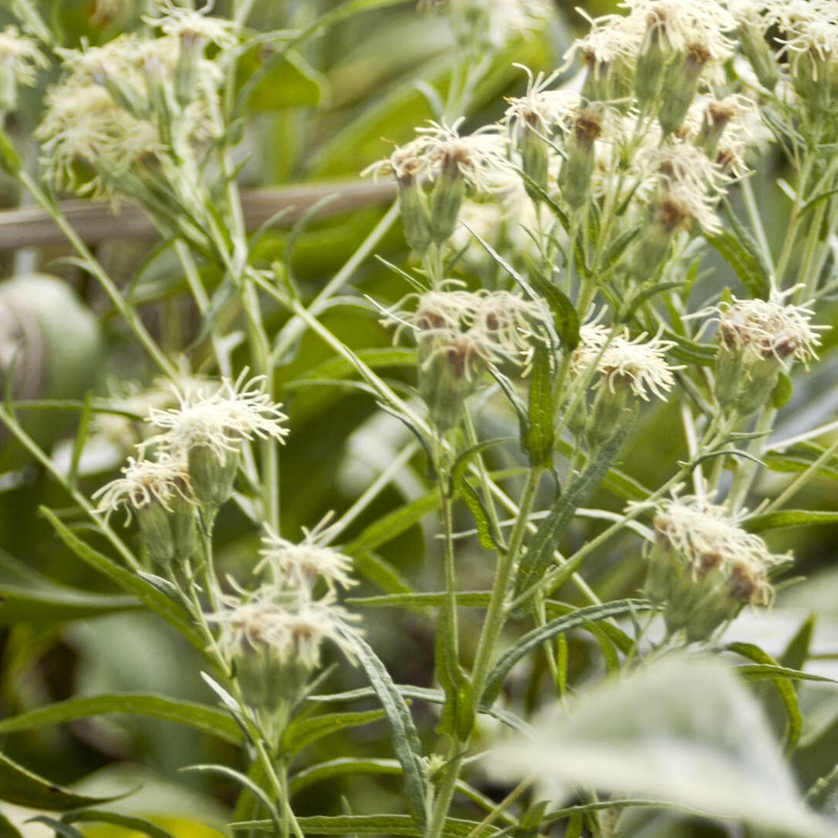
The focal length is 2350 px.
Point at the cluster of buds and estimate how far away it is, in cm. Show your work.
Pixel: (139, 112)
Endpoints: (70, 188), (219, 22)
Size in the image = sqrt((219 - 70)^2 + (188 - 22)^2) = 223 px
True size ≈ 2.6 cm
Distance = focal length * true size / size in the image = 2350 * 2.6 / 223 = 27.4 cm
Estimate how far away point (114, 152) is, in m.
0.27
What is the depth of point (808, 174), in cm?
25.3
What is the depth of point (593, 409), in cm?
23.2
